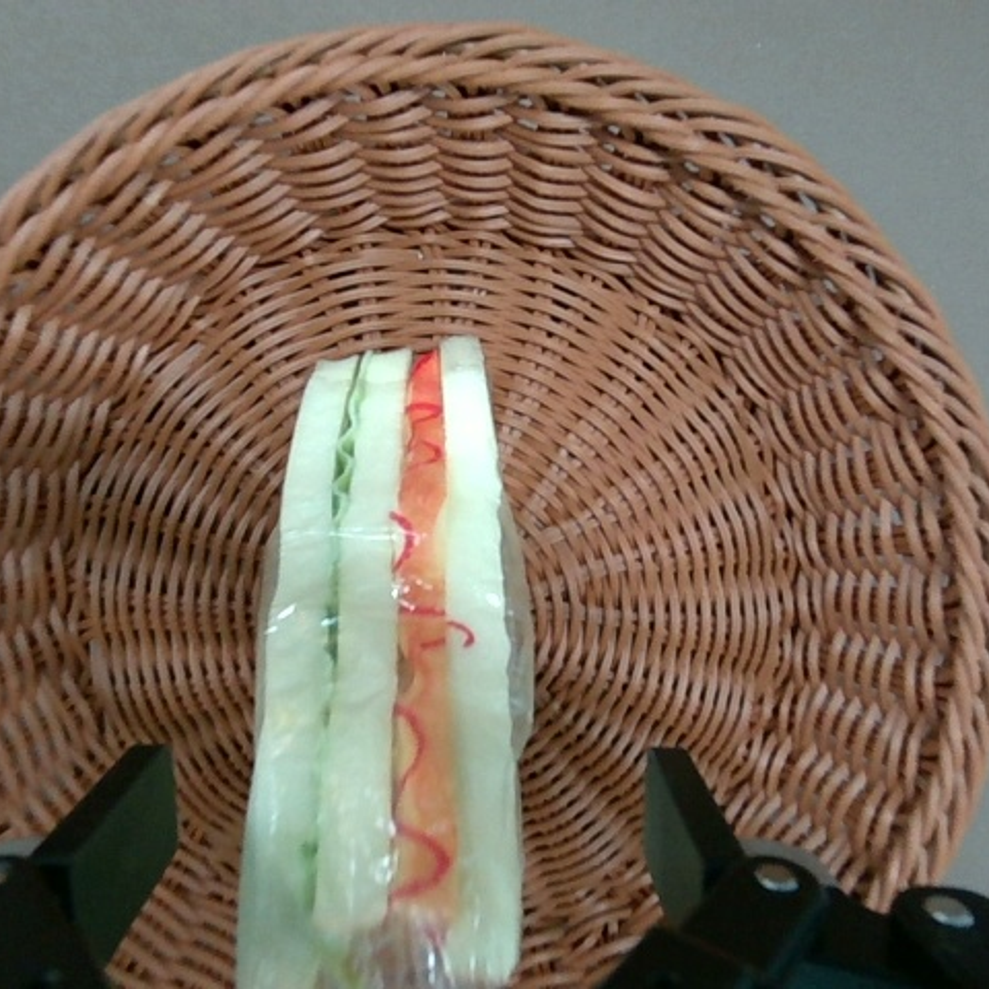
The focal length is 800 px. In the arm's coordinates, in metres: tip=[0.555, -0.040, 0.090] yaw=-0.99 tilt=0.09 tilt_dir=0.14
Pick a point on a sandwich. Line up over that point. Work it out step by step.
Sandwich: at (398, 680)
Spot straight below the gripper: (416, 761)
Error right in the picture ~ -0.002 m
Error up in the picture ~ 0.022 m
Picture right, in the arm's axes = (cos(yaw), sin(yaw)) = (cos(-0.99), sin(-0.99)) = (0.549, -0.836)
Picture up, in the arm's axes = (-sin(yaw), cos(yaw)) = (0.836, 0.549)
Move = error right * picture right + error up * picture up = -0.002 * (0.549, -0.836) + 0.022 * (0.836, 0.549) = (0.017, 0.014) m
Goal = tip + move = (0.555, -0.040) + (0.017, 0.014) = (0.572, -0.026) m
Distance to move = sqrt(0.017**2 + 0.014**2) = 0.022 m
Lined up already (within 0.02 m)? 0.022 >= 0.02, so no
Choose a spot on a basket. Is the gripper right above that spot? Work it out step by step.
Basket: at (757, 413)
Spot straight below the gripper: (416, 761)
Error right in the picture ~ 0.101 m
Error up in the picture ~ 0.071 m
Picture right, in the arm's axes = (cos(yaw), sin(yaw)) = (cos(-0.99), sin(-0.99)) = (0.549, -0.836)
Picture up, in the arm's axes = (-sin(yaw), cos(yaw)) = (0.836, 0.549)
Move = error right * picture right + error up * picture up = 0.101 * (0.549, -0.836) + 0.071 * (0.836, 0.549) = (0.115, -0.045) m
Goal = tip + move = (0.555, -0.040) + (0.115, -0.045) = (0.670, -0.085) m
Distance to move = sqrt(0.115**2 + (-0.045)**2) = 0.123 m
Lined up (within 0.02 m)? 0.123 >= 0.02, so no
